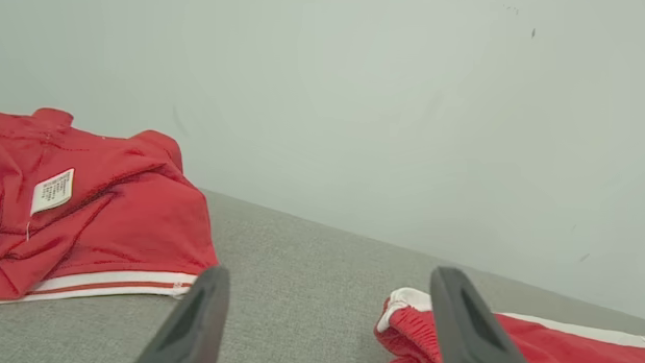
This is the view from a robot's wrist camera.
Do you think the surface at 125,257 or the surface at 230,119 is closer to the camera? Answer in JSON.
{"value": "surface at 125,257"}
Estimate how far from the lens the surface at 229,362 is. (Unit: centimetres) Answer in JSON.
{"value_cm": 28.3}
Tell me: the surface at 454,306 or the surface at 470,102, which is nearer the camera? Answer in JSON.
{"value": "surface at 454,306"}
